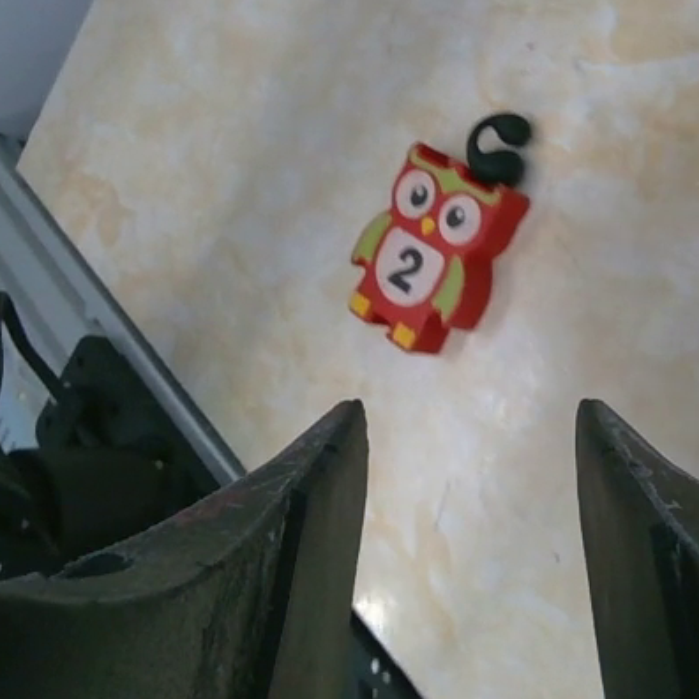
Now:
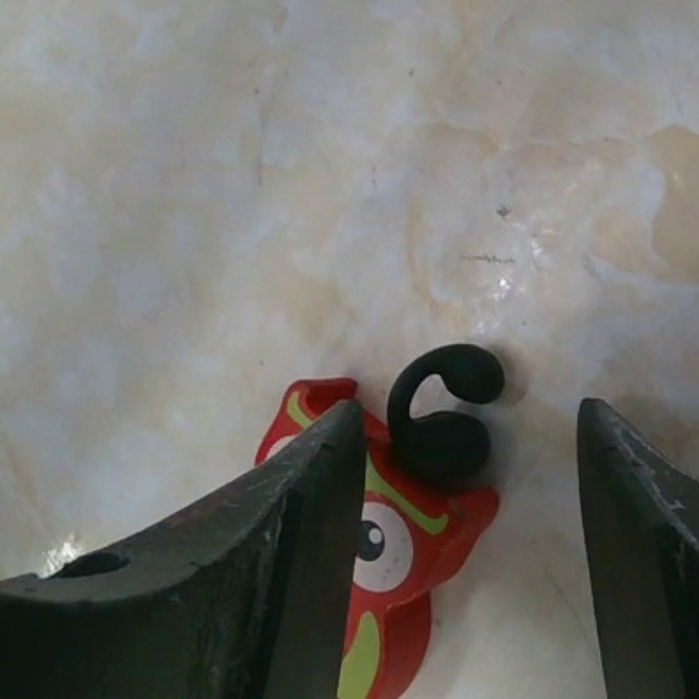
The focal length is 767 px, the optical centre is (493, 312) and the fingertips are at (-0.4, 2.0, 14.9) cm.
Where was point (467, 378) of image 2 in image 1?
[509, 129]
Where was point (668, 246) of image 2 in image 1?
[617, 46]
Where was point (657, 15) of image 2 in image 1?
out of view
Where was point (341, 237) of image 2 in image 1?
[439, 77]
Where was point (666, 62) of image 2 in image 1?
out of view
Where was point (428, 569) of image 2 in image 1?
[491, 230]
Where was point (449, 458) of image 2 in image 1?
[501, 166]
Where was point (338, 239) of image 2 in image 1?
[437, 79]
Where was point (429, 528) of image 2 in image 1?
[490, 203]
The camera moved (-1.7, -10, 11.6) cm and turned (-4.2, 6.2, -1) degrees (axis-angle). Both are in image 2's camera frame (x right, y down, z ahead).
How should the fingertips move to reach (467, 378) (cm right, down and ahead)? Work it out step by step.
Same point in image 1: (509, 129)
Lens distortion: small
Corrected for the turn = (509, 129) rotated by (4.2, -6.2, 1) degrees = (429, 67)
Parallax in y = 67 − 378 = -311 px
Pixels from centre = 67 − 312 = -245 px
Depth = (focal length × move down − pixels from centre × move ahead) / parallax = (767 × (-10) − (-245) × 11.6) / (-311) = (-7670 − (-2842)) / (-311) = -4828 / (-311) = 15.5 cm
Right of the camera = (x − centre x) × depth / focal length = (467 − 493) × 15.5 / 767 = -0.5 cm
Down from the camera = (y − centre y) × depth / focal length = (378 − 312) × 15.5 / 767 = 1.3 cm
From the fingertips = (right, down, depth) − fingertips = (-0.5, 1.3, 15.5) − (-0.4, 2.0, 14.9) = (-0.1, -0.7, 0.6) cm
Would the fingertips close on that exact spot? maybe
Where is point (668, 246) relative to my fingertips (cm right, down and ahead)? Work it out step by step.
Same point in image 1: (617, 46)
Lens distortion: small
Corrected for the turn = (617, 46) rotated by (4.2, -6.2, 1) degrees = (540, -14)
Parallax in y = -14 − 246 = -260 px
Pixels from centre = -14 − 312 = -326 px
Depth = (focal length × move down − pixels from centre × move ahead) / parallax = (767 × (-10) − (-326) × 11.6) / (-260) = (-7670 − (-3781.6)) / (-260) = -3888.4 / (-260) = 15.0 cm
Right of the camera = (x − centre x) × depth / focal length = (668 − 493) × 15.0 / 767 = 3.4 cm
Down from the camera = (y − centre y) × depth / focal length = (246 − 312) × 15.0 / 767 = -1.3 cm
From the fingertips = (right, down, depth) − fingertips = (3.4, -1.3, 15.0) − (-0.4, 2.0, 14.9) = (3.8, -3.3, 0.1) cm
Would the fingertips close on that exact spot? no
